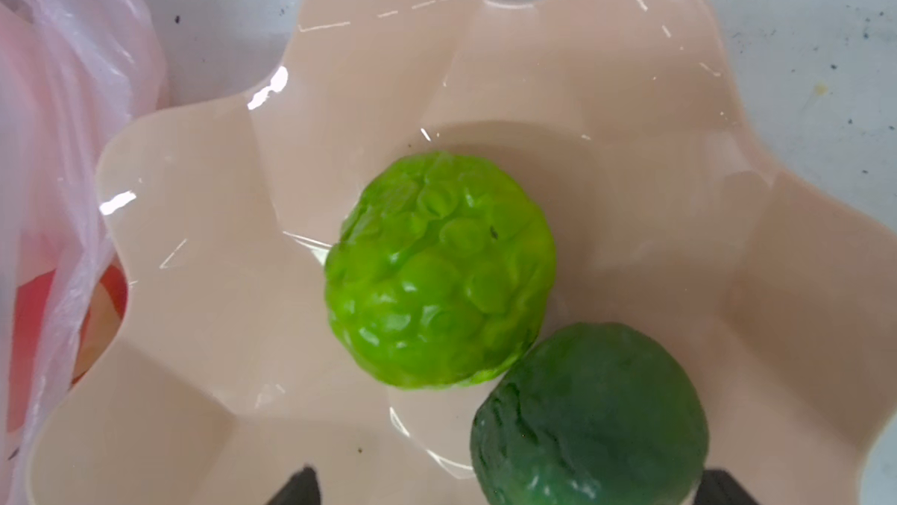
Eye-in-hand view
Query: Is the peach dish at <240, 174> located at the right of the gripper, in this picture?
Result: no
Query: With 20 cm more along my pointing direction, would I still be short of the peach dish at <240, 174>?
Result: no
